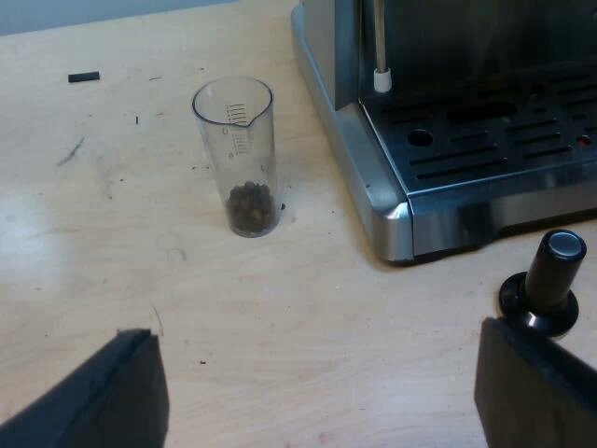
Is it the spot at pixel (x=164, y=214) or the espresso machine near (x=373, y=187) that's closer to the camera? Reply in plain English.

The nearer to the camera, of the spot at pixel (x=164, y=214) and the espresso machine near (x=373, y=187), is the espresso machine near (x=373, y=187).

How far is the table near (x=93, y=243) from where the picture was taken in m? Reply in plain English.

Measured from the camera, the table near (x=93, y=243) is 0.440m away.

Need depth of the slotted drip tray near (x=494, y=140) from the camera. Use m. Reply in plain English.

Seen from the camera, the slotted drip tray near (x=494, y=140) lies at a depth of 0.412m.

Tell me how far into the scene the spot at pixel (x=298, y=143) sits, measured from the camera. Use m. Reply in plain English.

From the viewpoint of this photo, the spot at pixel (x=298, y=143) is 0.507m away.

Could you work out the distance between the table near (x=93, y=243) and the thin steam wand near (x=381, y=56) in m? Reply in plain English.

As the crow flies, the table near (x=93, y=243) to the thin steam wand near (x=381, y=56) is 0.257m.

